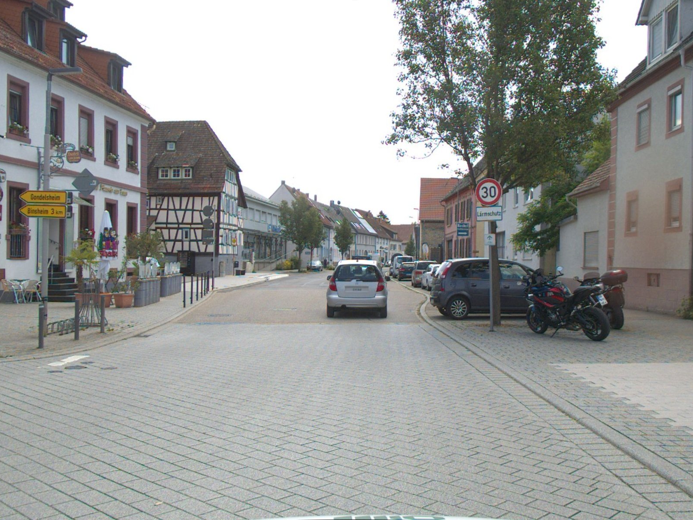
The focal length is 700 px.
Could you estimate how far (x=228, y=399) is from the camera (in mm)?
7819

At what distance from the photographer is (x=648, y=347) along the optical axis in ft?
40.5

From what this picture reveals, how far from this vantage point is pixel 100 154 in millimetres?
29484

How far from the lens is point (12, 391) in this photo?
822cm

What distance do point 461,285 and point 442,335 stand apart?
14.0ft

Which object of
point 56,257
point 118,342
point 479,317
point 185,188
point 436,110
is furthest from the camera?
point 185,188

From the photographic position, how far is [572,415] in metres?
7.08

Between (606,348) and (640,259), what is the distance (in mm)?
11648

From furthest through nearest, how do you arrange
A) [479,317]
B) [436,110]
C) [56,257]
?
[56,257], [479,317], [436,110]

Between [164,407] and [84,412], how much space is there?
30.7 inches

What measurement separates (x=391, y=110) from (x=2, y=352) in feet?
32.3

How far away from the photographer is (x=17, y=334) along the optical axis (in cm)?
1445

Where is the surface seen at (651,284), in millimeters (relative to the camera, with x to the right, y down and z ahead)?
(9651, 747, 22043)

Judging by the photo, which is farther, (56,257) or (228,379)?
(56,257)

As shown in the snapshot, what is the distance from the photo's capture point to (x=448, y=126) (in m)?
16.5

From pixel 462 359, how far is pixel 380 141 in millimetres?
7395

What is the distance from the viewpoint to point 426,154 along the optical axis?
17.6 meters

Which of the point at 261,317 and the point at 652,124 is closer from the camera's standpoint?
the point at 261,317

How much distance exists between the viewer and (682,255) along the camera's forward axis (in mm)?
19701

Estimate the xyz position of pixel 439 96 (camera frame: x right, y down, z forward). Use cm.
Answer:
(212, -354, 1583)

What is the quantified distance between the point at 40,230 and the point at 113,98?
7873mm

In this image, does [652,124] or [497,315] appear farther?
[652,124]

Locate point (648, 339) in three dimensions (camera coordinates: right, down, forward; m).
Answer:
(5.79, 1.46, 13.38)
